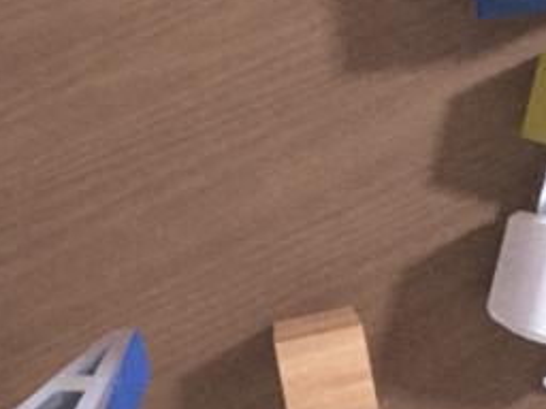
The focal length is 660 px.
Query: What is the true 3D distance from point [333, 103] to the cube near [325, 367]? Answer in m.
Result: 0.071 m or so.
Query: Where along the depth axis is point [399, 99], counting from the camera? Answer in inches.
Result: About 7.3 in.
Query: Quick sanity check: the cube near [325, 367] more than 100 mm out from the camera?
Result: yes
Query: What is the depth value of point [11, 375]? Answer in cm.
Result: Point [11, 375] sits about 18.8 cm away.
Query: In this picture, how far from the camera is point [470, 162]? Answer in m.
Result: The camera is 0.185 m from point [470, 162].
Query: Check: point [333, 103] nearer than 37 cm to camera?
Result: yes
